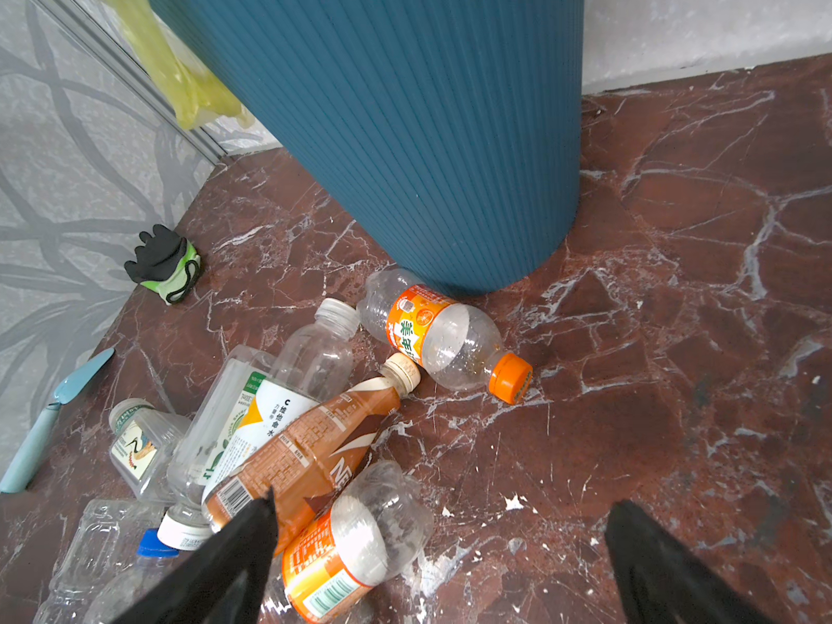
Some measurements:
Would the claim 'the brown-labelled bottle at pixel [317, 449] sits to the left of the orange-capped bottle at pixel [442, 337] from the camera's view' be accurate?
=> Yes.
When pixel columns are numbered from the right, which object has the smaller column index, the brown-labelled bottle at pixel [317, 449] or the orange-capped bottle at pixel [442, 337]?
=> The orange-capped bottle.
